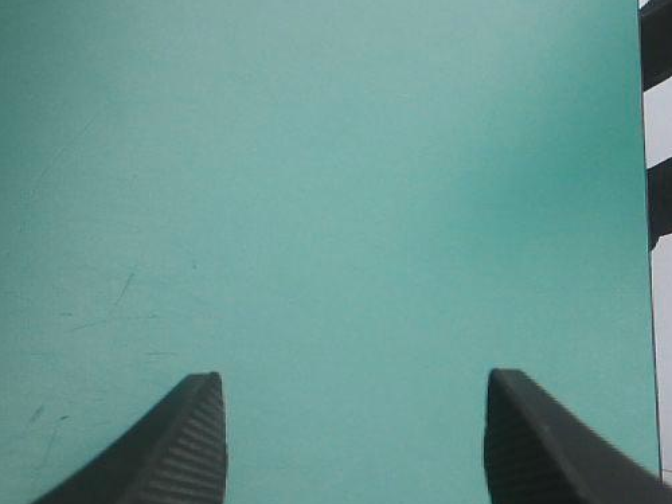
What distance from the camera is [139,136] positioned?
418 mm

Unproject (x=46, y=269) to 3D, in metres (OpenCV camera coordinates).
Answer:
(-0.162, 0.010, 0.376)

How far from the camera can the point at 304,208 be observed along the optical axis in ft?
1.436

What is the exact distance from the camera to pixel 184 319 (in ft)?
1.284

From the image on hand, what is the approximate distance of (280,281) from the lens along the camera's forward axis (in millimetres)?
417

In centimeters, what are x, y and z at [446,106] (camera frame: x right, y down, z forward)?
(8.4, -11.0, 50.1)

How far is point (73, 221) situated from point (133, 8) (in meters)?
0.156

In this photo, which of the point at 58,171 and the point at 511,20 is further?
the point at 511,20

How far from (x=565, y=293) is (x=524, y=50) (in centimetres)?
20.4

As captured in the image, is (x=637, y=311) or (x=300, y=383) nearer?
(x=300, y=383)

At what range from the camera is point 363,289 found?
0.432 meters

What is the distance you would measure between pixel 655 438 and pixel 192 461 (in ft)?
1.470

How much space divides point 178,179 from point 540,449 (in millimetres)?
357

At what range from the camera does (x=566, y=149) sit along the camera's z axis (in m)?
0.522

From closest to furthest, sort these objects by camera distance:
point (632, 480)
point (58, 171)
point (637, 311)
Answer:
point (632, 480), point (58, 171), point (637, 311)

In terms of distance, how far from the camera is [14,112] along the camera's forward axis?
0.399 metres

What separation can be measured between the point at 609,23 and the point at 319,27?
0.267 metres

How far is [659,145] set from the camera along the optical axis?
1.383 meters

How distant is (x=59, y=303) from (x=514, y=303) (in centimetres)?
29.3

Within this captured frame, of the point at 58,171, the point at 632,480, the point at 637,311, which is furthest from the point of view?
the point at 637,311

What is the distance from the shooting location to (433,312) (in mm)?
443

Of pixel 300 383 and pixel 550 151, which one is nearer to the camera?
pixel 300 383

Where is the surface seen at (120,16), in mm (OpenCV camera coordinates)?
(-142, -155, 441)
